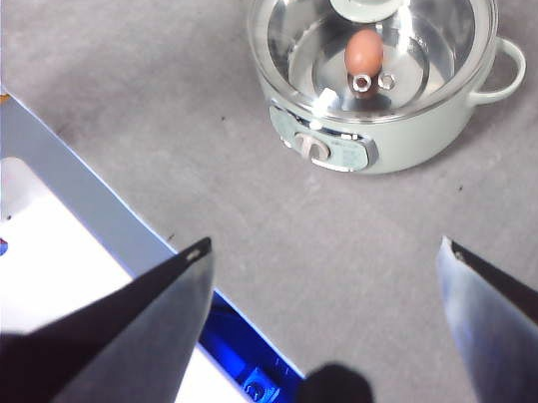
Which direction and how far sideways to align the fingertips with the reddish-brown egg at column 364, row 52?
Right: 3.8 centimeters.
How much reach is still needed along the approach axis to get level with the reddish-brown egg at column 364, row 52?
Approx. 34.4 centimeters.
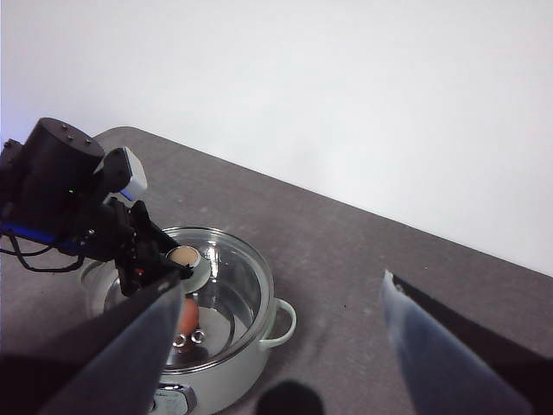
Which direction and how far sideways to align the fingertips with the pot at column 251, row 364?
Left: 3.9 centimeters.
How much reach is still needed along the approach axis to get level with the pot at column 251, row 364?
Approx. 27.5 centimeters.
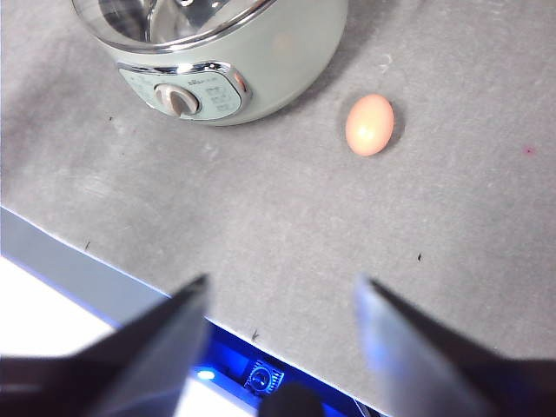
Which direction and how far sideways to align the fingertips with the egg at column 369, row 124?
Right: 7.6 centimeters.
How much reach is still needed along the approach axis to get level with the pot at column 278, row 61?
Approx. 24.8 centimeters.
